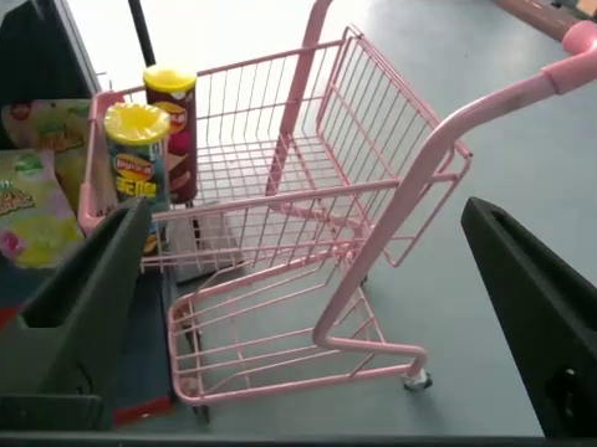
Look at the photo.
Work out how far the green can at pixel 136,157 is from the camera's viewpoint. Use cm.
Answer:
43.8 centimetres
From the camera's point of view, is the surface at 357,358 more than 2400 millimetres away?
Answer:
no
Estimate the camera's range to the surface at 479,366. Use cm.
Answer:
115.9 centimetres
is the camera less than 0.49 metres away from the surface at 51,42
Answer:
no
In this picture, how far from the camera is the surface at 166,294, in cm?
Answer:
110.1 centimetres
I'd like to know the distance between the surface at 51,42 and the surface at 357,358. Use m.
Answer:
0.999 metres
